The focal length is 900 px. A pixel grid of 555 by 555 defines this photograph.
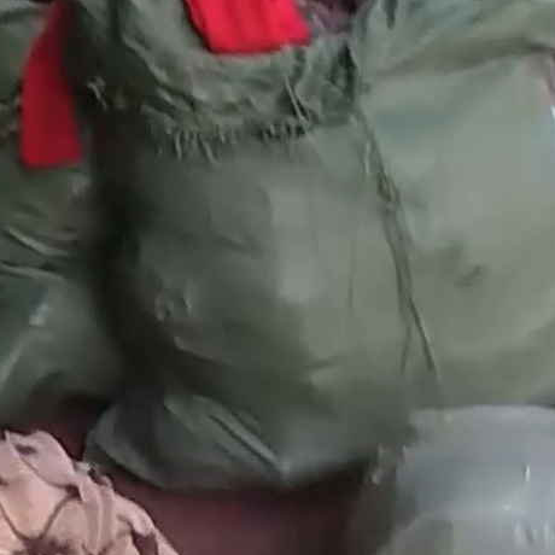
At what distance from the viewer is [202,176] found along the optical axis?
1.121 m

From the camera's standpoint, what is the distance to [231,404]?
1222 millimetres

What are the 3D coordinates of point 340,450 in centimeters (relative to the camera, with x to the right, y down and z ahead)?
(8.5, 23.3, 119.6)

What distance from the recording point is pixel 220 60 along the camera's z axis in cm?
109.3

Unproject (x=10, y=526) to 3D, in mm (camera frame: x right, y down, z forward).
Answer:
(-88, 82, 297)

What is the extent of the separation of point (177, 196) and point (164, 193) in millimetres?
25

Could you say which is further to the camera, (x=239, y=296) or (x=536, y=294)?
(x=536, y=294)

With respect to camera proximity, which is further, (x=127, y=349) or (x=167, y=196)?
(x=127, y=349)

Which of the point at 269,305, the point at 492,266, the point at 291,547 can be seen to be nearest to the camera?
the point at 269,305

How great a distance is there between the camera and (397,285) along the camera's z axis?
1.113 metres

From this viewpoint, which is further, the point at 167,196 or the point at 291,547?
the point at 291,547

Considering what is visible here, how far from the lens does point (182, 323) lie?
114.9 cm

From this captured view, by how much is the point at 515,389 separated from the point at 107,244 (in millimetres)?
605

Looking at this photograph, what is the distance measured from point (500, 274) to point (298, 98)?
372 mm

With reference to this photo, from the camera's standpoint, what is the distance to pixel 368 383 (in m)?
1.149

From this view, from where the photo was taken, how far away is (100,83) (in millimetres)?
1158

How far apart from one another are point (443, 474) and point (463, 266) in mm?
340

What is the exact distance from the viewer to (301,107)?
3.601ft

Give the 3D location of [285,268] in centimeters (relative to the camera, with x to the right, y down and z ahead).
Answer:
(1.0, -1.1, 113.3)

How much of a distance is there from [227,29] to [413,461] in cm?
62.9

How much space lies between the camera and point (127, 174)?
3.927 feet

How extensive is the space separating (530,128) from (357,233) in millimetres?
300

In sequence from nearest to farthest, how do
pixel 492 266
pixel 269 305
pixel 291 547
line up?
pixel 269 305, pixel 492 266, pixel 291 547
